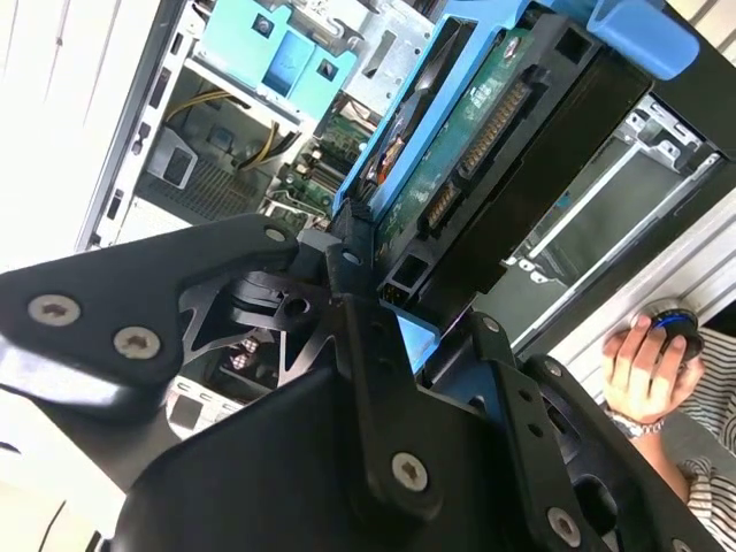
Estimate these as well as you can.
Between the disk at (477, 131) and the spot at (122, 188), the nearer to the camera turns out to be the disk at (477, 131).
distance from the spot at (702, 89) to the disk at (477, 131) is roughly 25.0 centimetres
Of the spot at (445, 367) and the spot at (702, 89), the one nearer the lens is the spot at (445, 367).
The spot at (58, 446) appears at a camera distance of 6.2 centimetres.
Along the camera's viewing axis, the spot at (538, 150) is 10.4 centimetres out.
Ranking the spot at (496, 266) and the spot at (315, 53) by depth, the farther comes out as the spot at (315, 53).
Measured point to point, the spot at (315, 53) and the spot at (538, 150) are 20.1 centimetres apart.
